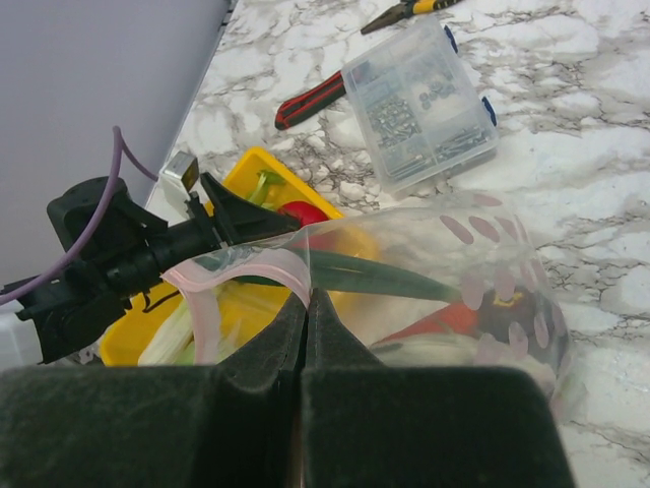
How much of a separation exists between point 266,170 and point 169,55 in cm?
37.4

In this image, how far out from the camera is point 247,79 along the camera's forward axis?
679 millimetres

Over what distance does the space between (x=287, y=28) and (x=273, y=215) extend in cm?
39.5

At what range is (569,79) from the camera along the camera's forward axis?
43.5 cm

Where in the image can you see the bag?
[457, 295]

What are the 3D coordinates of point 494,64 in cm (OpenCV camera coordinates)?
(20.3, -22.1, 48.1)

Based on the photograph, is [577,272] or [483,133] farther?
[483,133]

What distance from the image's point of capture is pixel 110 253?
14.36 inches

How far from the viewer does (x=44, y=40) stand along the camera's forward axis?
1.860ft

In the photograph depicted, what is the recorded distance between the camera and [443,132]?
46.2cm

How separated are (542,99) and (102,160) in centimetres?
66.6

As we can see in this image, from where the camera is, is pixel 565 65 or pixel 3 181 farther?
pixel 3 181

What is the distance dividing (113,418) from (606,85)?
20.78 inches

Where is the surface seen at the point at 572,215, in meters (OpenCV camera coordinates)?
(0.246, -0.031, 0.397)

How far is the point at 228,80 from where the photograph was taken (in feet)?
2.298

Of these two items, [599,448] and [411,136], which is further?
[411,136]

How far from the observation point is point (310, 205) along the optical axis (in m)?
0.478

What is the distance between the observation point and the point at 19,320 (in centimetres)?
32.6
